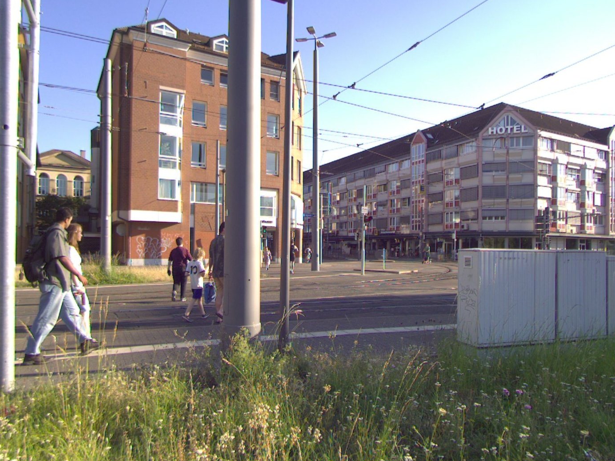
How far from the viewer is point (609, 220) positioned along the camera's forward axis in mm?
66003

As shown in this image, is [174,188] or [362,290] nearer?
[362,290]

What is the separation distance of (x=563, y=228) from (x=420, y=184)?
788 inches

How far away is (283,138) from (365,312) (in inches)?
185

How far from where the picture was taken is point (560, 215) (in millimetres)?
60189

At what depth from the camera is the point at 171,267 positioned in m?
10.8

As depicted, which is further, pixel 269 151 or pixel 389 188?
pixel 389 188

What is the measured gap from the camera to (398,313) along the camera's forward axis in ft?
29.0

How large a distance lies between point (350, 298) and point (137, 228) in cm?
2597

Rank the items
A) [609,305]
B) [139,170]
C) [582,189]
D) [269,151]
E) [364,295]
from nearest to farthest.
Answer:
[609,305] → [364,295] → [139,170] → [269,151] → [582,189]

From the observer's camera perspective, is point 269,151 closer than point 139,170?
No

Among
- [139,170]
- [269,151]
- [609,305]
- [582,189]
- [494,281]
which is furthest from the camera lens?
[582,189]

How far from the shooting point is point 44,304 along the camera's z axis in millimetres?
5096

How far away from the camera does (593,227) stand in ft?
213

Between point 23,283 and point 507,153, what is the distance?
61.6 m

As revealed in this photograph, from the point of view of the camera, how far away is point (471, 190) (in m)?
60.1

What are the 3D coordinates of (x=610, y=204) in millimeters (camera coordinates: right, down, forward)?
(45262, -3753, 66456)

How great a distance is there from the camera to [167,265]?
10.9 m

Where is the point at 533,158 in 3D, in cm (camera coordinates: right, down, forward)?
(2898, -882, 5689)

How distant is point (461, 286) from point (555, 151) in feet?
209

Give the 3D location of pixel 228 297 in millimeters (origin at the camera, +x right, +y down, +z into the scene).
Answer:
(-798, 643, 4347)

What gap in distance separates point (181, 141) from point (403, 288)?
26134 mm

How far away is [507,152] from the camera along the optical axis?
5797 centimetres
